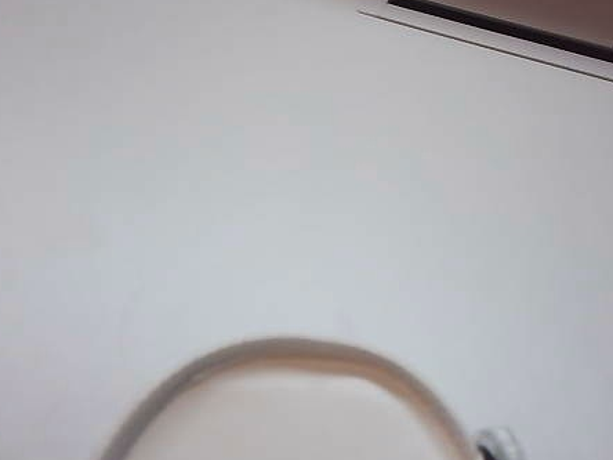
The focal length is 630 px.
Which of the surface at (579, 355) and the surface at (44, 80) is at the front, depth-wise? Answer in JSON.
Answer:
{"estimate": "surface at (579, 355)"}
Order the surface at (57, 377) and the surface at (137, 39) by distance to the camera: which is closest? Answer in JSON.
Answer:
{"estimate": "surface at (57, 377)"}
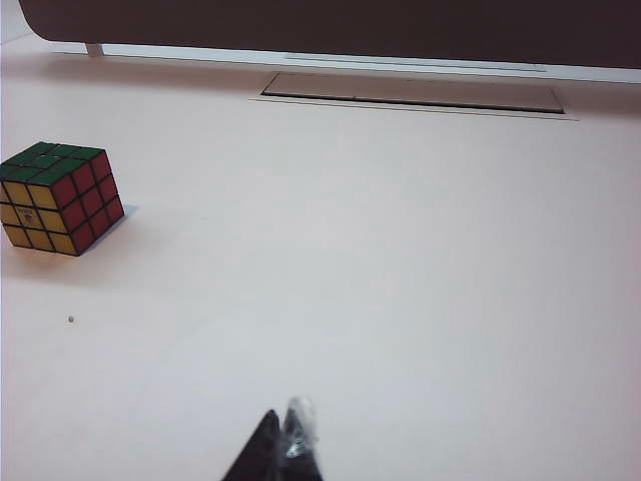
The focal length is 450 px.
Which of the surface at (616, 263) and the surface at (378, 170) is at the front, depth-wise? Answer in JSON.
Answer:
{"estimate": "surface at (616, 263)"}
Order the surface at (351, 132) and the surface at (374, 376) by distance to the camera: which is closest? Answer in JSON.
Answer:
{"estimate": "surface at (374, 376)"}
